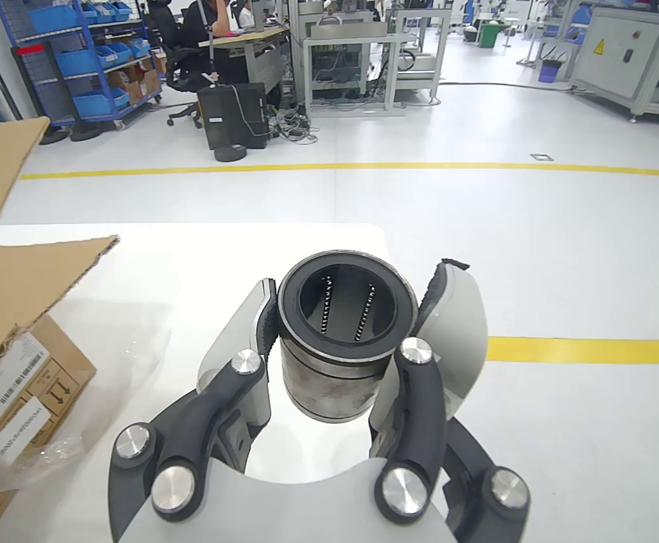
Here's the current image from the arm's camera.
<question>Please give distance of the spot at pixel (78,79) from the spot at pixel (597,467). [meters]</question>
<answer>4.50 m.</answer>
<question>how much further back is the spot at pixel (78,79) compared to the spot at pixel (508,238)
[meters]</question>
<answer>1.30 m.</answer>
<question>Estimate depth: the spot at pixel (615,511). [meters]</question>
<answer>0.74 m.</answer>
<question>What depth does the camera see the spot at pixel (597,467) at? [meters]</question>
<answer>0.82 m.</answer>
